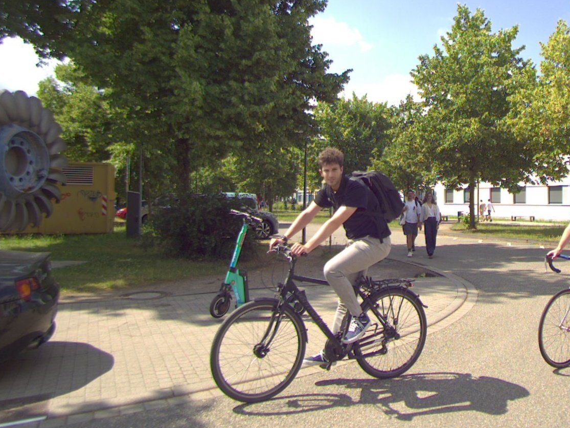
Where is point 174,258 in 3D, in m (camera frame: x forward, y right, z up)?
(11.08, -2.24, -0.87)

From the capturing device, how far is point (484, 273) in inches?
371

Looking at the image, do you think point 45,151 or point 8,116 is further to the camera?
point 45,151

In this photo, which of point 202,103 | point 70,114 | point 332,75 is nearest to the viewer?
point 202,103

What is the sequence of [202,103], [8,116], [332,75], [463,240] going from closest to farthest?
1. [8,116]
2. [202,103]
3. [332,75]
4. [463,240]

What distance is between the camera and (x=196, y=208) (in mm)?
11158

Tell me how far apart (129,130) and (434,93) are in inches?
493

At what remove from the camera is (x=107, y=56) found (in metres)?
11.4

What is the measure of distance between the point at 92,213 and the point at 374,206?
17773mm

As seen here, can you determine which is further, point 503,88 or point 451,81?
point 451,81

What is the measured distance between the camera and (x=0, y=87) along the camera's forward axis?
9.63 meters

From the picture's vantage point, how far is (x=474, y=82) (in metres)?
19.3

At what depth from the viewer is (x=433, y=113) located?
2375 cm

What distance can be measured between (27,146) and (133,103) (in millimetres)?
2057

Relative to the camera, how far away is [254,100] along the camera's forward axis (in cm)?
1094

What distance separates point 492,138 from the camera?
1816 cm

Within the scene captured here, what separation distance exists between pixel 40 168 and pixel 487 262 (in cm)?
946

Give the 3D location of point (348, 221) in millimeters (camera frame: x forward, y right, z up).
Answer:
(3675, 474, -53)

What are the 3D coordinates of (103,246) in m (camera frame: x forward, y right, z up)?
(13.85, -4.54, -0.77)

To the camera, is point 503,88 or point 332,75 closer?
point 332,75

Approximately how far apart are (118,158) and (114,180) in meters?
1.30

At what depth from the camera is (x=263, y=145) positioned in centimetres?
1143

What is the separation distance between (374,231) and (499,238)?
46.5ft
